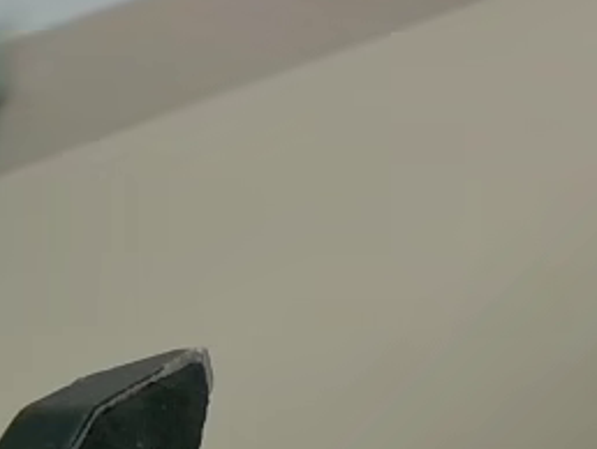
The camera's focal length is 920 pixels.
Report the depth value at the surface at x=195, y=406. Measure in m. 0.098 meters.
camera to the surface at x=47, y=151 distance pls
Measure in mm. 424 millimeters.
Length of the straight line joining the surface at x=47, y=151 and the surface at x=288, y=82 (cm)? 10.9 centimeters.
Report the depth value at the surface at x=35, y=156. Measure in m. 0.424 meters.
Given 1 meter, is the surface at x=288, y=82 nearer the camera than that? Yep.
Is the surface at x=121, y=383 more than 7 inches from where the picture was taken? Nope.
